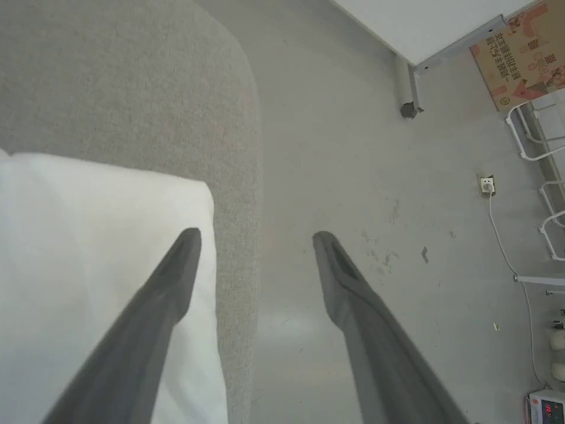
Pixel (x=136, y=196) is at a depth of 171 millimeters.
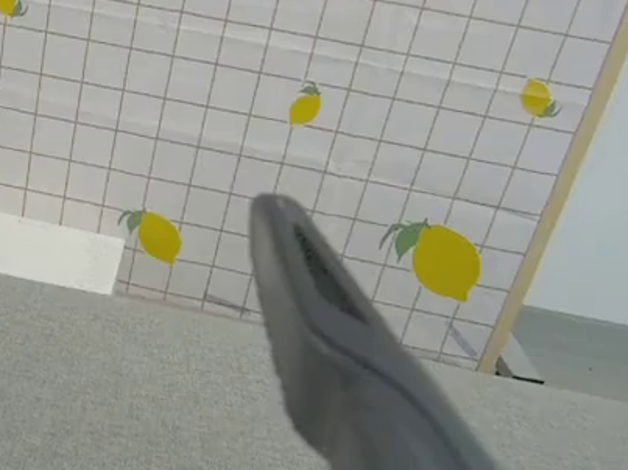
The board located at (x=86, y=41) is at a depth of 843 millimeters.
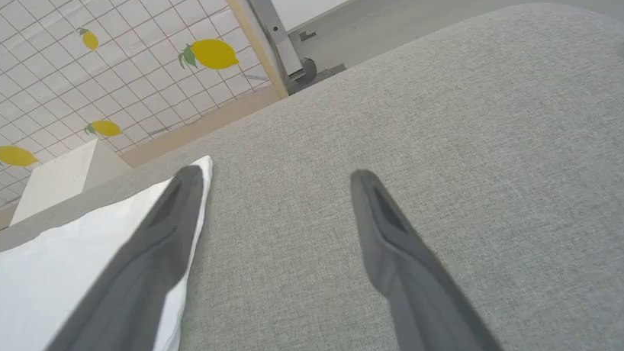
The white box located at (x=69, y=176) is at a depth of 829 millimeters.
